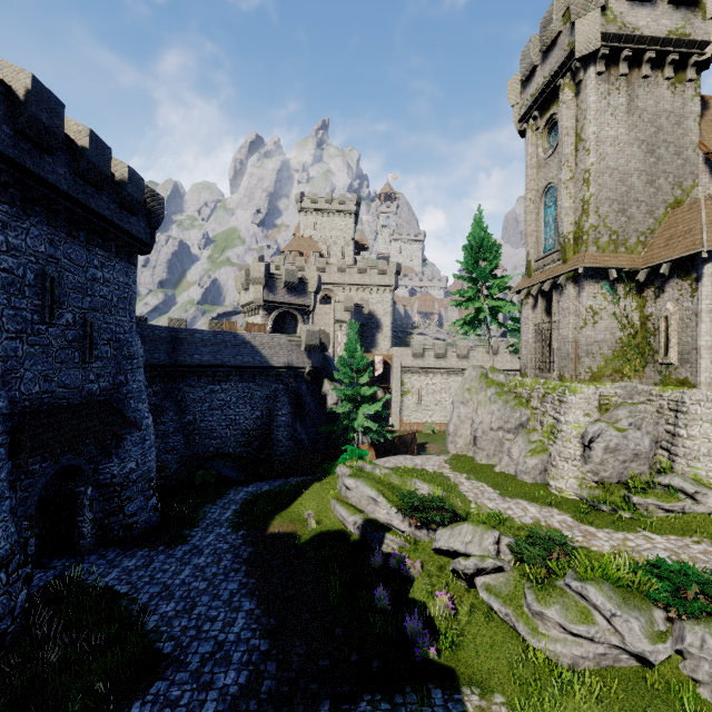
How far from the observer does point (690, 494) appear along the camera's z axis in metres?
13.0

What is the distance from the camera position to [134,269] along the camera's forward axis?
18312 millimetres

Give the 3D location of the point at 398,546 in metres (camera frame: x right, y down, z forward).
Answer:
(1.78, 7.94, 14.82)

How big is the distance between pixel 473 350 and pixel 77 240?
1678 inches

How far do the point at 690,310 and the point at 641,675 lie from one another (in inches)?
548

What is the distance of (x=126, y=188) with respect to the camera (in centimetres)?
1585

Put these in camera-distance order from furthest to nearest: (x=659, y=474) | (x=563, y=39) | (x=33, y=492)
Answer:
(x=563, y=39), (x=659, y=474), (x=33, y=492)

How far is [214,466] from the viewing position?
25438mm

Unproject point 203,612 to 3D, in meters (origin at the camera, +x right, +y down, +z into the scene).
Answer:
(-5.04, 8.45, 11.73)

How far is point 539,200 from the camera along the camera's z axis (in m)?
21.8

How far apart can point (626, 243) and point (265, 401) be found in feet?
82.6

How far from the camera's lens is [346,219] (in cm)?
6519

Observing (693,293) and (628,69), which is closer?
(693,293)

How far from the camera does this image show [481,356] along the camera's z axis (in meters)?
47.2

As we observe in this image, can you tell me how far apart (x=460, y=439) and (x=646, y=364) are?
38.0ft

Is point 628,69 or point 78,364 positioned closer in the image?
point 78,364

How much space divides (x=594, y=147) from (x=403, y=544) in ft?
68.8

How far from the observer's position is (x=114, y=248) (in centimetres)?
1662

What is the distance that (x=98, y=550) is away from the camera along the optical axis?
15.3m

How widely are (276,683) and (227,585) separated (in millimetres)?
4632

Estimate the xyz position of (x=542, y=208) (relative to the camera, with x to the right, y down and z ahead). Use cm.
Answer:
(1120, -886, 2139)

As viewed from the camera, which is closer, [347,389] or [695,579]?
[695,579]

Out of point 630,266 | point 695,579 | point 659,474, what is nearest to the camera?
point 695,579
